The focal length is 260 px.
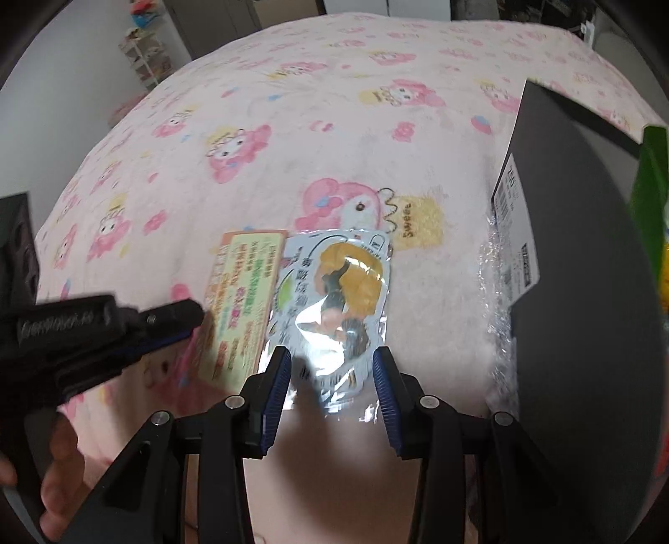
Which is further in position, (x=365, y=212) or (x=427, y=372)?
(x=365, y=212)

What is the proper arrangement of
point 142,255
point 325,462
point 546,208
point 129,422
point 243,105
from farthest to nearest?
point 243,105
point 142,255
point 129,422
point 325,462
point 546,208

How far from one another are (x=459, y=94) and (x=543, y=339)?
298 mm

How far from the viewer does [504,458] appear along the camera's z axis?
0.047 meters

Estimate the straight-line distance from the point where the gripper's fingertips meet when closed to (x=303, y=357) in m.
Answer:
0.018

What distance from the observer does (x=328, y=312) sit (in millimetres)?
144

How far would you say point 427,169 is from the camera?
0.172 meters

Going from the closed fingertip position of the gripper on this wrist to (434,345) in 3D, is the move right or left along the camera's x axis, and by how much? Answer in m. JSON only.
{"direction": "right", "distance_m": 0.053}

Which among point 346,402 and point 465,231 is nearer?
point 346,402

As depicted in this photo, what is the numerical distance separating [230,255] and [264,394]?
12.4cm

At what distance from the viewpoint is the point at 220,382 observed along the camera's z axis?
141mm

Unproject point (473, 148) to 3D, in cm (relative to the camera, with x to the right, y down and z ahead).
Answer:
(12.7, -12.2, 17.9)

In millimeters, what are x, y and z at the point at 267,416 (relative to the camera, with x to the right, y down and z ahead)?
(-20, 41, 72)

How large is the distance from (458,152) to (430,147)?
0.025 m

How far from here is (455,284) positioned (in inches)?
5.34

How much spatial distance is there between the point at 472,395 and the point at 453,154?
0.180 m

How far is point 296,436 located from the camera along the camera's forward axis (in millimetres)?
121

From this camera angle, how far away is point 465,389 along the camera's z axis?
11.4 cm

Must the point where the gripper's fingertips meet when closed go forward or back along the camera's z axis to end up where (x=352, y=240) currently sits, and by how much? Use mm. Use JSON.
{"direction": "forward", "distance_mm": 30}

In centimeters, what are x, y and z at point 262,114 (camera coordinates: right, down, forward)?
(-8.2, -20.6, 25.2)

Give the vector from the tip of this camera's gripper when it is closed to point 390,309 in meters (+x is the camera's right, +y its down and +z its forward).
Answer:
(0.031, -0.024, 0.008)

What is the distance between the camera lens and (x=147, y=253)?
19.5 centimetres

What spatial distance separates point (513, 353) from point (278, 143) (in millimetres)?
255

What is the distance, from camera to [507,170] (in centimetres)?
13.5

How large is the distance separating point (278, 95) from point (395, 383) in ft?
1.149

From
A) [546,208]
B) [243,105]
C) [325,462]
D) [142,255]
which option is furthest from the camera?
[243,105]

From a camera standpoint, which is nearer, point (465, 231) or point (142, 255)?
point (465, 231)
